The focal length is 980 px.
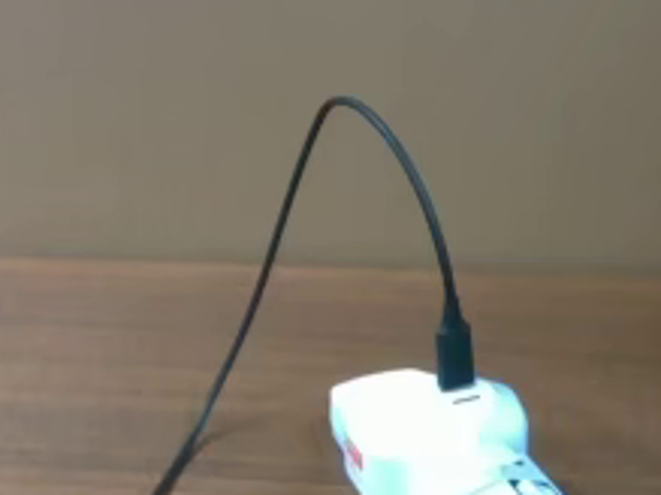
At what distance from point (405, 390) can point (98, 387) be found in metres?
0.194

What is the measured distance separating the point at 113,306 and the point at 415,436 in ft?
0.965

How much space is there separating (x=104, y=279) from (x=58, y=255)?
61 mm

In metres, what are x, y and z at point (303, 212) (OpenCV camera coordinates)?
(-0.016, -0.022, 0.651)

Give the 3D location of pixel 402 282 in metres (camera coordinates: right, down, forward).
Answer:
(0.047, 0.023, 0.623)

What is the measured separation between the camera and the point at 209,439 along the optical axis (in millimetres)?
469

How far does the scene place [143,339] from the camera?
56.5 cm

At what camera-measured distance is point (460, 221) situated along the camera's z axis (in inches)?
25.09

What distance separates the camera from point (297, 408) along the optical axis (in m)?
0.489

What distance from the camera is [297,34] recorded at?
60.5 cm

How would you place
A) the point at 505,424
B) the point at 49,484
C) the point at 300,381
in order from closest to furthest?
1. the point at 505,424
2. the point at 49,484
3. the point at 300,381

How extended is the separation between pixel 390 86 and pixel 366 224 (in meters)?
0.094

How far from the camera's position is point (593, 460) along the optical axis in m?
0.439

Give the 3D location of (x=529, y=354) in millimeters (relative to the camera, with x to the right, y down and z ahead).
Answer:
(111, 59, 533)

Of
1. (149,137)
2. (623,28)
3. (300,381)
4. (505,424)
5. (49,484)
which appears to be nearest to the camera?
(505,424)

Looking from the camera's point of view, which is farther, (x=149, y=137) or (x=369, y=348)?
(x=149, y=137)

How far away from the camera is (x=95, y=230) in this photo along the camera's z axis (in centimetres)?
67.6

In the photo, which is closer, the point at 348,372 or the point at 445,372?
the point at 445,372

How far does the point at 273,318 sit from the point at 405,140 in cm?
14.1

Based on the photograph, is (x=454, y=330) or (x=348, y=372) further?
(x=348, y=372)

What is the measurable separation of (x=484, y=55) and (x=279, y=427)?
0.862 ft

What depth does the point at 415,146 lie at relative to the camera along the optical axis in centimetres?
62.2

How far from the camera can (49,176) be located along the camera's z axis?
26.16 inches
